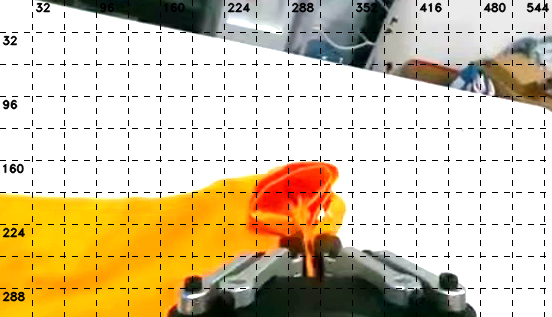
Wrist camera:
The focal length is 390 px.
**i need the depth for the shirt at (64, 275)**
0.260 meters

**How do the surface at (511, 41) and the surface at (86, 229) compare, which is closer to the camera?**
The surface at (86, 229)

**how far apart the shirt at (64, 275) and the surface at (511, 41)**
2.535 meters

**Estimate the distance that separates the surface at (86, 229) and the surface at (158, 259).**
0.058 meters

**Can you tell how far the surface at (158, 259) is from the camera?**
0.294 meters

